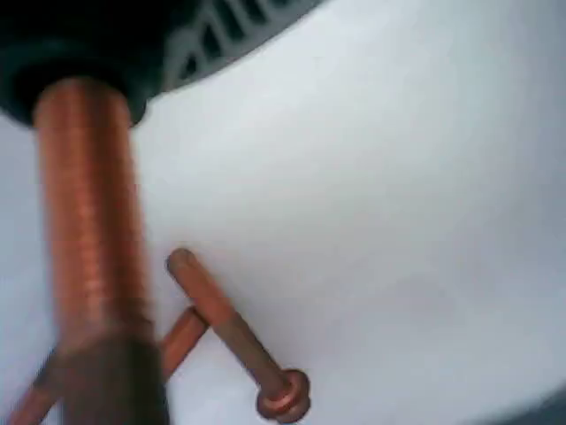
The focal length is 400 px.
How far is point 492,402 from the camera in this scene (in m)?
0.20
